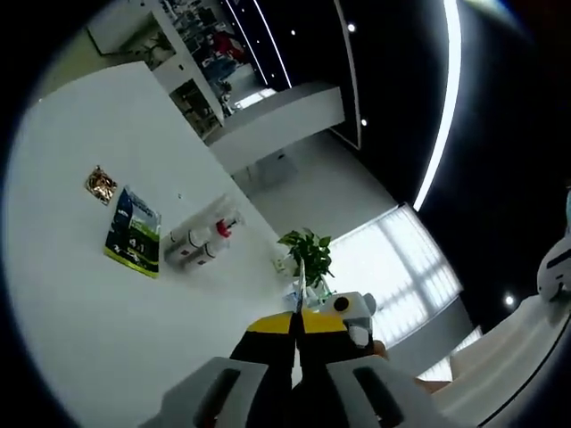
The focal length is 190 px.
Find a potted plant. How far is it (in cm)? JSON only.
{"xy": [316, 260], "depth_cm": 106.7}
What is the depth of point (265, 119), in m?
2.324
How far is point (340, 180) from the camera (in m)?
3.063
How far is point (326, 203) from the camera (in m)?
2.927
